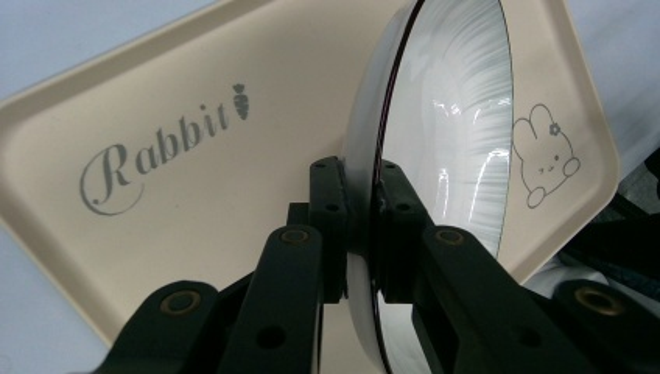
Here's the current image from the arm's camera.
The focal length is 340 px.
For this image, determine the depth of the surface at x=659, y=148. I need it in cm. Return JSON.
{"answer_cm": 33.4}
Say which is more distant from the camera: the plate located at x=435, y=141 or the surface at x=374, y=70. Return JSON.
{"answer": "plate located at x=435, y=141"}
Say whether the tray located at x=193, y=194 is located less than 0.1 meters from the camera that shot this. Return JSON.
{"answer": false}
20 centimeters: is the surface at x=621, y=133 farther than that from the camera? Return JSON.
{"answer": true}
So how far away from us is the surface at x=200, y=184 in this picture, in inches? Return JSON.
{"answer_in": 7.4}
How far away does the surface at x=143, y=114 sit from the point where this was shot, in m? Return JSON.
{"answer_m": 0.175}
